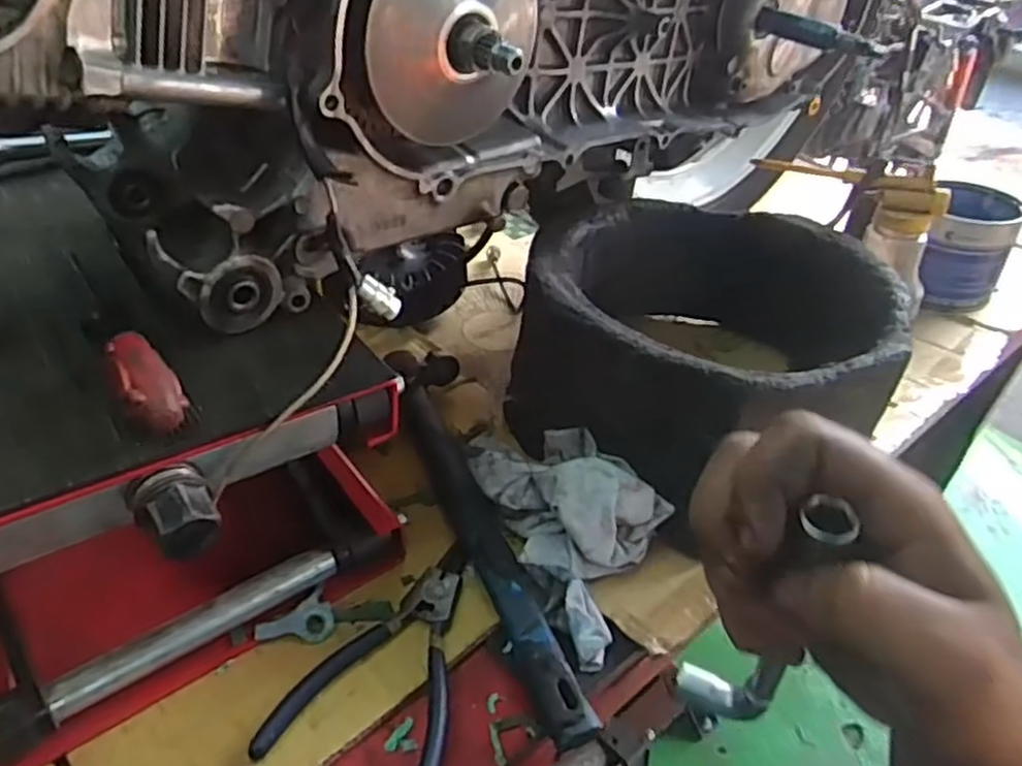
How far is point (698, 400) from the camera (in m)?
0.48
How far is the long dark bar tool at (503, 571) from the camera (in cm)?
45.7
